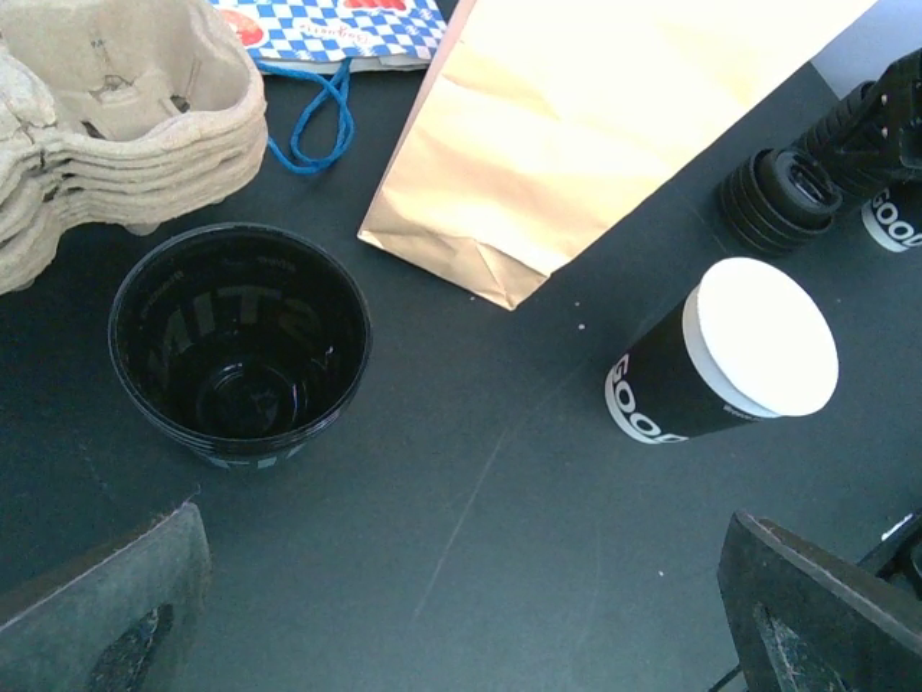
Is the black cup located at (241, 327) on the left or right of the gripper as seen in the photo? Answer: Left.
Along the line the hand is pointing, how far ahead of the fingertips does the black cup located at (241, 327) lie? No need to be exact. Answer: Approximately 0.17 m.
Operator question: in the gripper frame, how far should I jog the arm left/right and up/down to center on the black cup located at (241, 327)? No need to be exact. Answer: Left by 0.11 m and down by 0.04 m.
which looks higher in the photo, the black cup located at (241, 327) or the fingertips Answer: The black cup located at (241, 327).
